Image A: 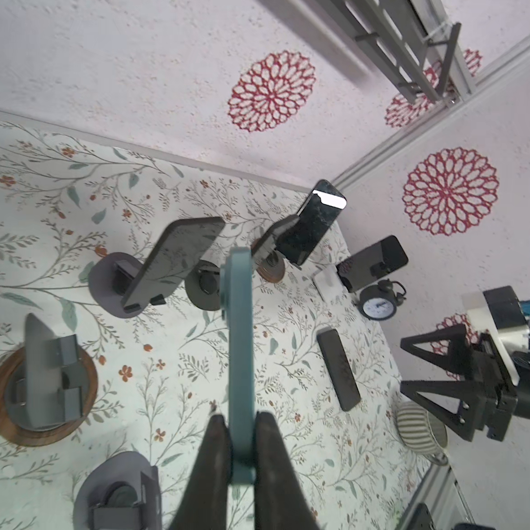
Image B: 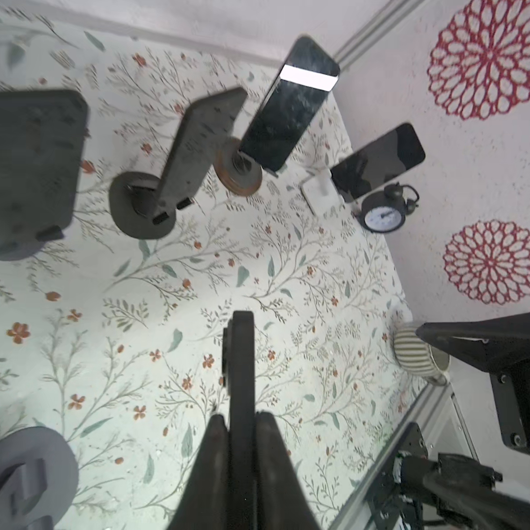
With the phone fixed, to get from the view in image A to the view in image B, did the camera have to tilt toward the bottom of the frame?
Yes.
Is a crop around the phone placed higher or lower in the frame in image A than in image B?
Lower.
